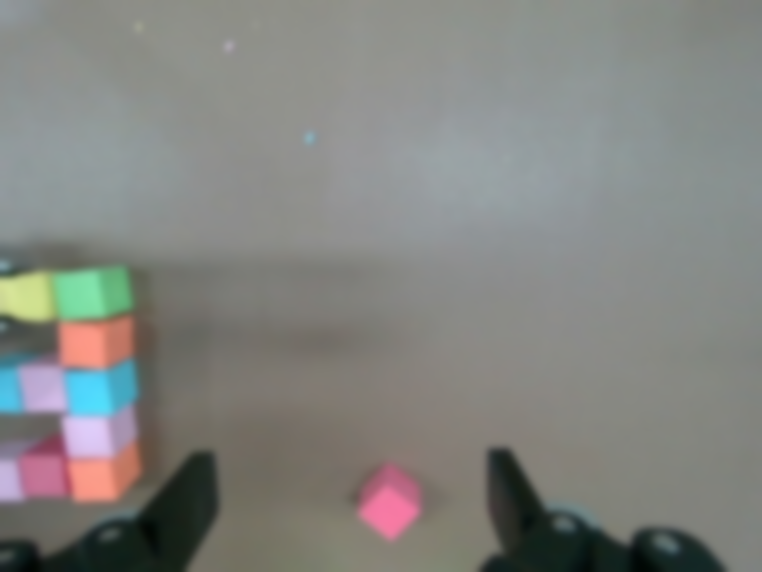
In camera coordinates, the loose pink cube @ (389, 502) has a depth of 600 mm.
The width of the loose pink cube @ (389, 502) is 80 mm.
